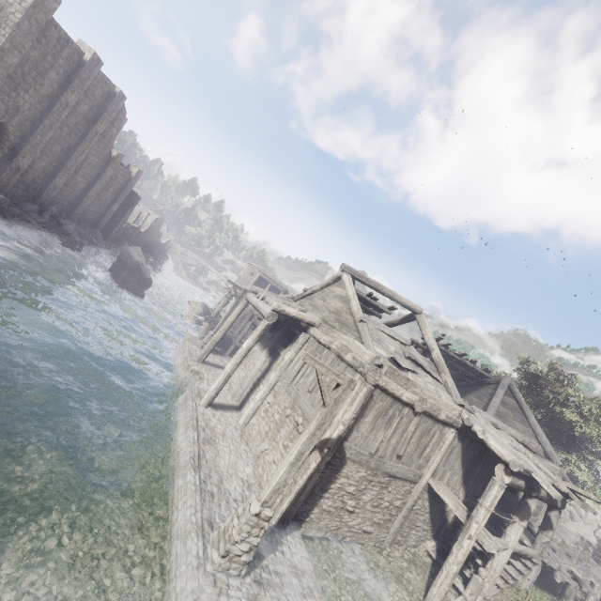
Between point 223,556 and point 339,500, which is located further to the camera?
point 339,500

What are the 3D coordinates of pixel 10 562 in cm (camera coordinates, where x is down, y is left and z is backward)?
(461, 511, -530)

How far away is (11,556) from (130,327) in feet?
52.4

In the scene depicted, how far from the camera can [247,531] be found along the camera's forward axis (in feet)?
22.1

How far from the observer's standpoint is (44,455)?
7594 mm

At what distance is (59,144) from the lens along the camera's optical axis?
24.5m

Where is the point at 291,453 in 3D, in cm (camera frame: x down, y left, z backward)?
(359, 21, -707)

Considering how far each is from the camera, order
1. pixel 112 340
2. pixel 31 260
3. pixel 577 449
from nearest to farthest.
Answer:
pixel 112 340
pixel 31 260
pixel 577 449

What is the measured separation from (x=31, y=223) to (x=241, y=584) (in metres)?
29.2

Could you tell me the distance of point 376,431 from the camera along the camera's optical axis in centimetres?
1023

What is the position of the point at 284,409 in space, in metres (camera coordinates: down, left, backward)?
(4.40, 0.66, -12.08)

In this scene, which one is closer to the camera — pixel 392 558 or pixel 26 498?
pixel 26 498

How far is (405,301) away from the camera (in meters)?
15.0

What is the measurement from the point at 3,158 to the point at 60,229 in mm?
7113

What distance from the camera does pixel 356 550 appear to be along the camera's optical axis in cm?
1062

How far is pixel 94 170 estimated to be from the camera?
2998cm

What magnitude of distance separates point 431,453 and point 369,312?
24.1 ft

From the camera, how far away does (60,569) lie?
18.5 ft

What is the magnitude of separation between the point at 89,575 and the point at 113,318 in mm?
16213

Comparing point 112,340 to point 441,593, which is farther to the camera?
point 112,340

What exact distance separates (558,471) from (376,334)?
13.6 metres

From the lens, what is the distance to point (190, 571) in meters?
6.16

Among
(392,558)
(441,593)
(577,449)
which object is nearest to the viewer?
(441,593)
